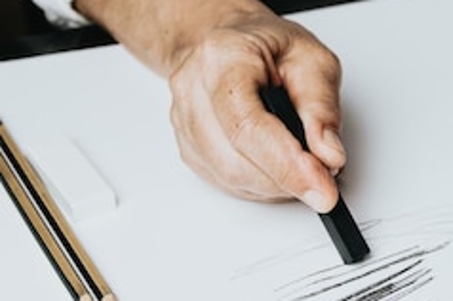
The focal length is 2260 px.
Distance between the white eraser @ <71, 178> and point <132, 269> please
In the real scene, the white eraser @ <71, 178> and point <132, 269> are separated by 0.3 feet, point to point.
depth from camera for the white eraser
As far as I can tell, the white eraser is 4.1 feet from the camera.
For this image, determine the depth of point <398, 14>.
Measured from the camera, point <398, 14> is 4.6 feet away.
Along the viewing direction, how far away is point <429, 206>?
From the lens, point <429, 206> is about 4.0 feet away.
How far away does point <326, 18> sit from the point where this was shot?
In camera coordinates, point <326, 18> has a depth of 4.6 feet.
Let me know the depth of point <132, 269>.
From the lens, point <132, 269> is about 3.9 feet away.
